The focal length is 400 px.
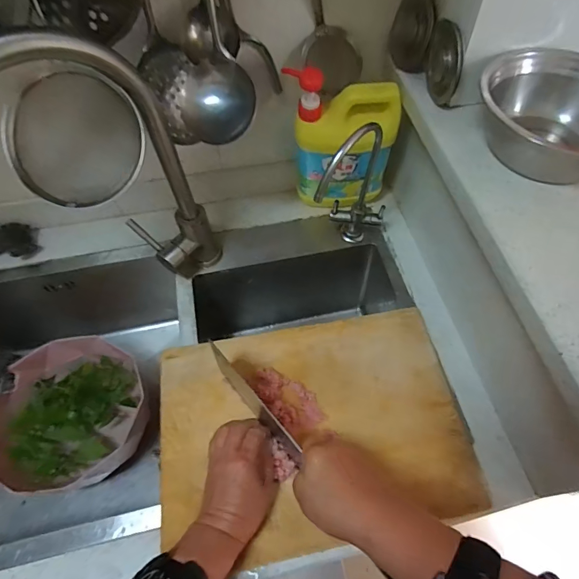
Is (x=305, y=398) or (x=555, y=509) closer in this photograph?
(x=305, y=398)

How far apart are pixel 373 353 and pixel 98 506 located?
499 mm

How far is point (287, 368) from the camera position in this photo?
538 mm

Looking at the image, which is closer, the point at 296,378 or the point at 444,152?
the point at 444,152

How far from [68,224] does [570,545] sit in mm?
1837

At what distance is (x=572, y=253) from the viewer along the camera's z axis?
35.8 centimetres

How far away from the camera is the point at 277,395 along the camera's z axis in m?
0.504

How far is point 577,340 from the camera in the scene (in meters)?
0.310

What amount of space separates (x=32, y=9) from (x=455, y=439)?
0.622m

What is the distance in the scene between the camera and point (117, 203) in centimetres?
71.8

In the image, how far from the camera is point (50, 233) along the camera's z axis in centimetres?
70.5

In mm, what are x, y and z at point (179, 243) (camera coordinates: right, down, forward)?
(-161, -67, 614)

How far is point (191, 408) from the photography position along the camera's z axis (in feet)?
1.688

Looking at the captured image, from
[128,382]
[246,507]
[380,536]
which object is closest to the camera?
[380,536]

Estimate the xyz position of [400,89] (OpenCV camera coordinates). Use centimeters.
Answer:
(14.8, -26.3, 52.7)

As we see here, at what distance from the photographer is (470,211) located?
40.7cm

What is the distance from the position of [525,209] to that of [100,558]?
0.589 meters

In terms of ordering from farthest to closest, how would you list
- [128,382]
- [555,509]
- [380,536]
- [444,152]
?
[555,509]
[128,382]
[444,152]
[380,536]

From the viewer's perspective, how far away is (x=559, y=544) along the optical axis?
1.347 metres

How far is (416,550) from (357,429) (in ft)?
0.680

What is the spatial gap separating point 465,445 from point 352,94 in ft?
1.564

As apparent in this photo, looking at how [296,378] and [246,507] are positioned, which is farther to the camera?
[296,378]

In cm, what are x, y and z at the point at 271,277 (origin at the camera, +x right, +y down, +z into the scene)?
(-3.2, -2.2, 78.1)
